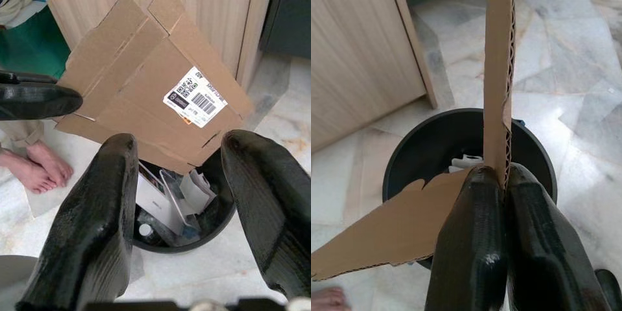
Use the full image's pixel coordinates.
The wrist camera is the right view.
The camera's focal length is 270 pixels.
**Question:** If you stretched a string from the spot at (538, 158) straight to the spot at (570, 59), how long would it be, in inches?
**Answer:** 21.4 in

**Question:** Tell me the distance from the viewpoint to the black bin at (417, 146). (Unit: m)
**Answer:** 0.508 m

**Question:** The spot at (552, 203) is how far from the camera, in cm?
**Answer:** 6.8 cm

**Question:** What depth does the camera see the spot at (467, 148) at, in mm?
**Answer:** 609 mm

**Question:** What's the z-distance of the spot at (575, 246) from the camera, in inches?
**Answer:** 2.4 in

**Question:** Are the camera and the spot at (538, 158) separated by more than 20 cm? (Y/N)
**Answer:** Y

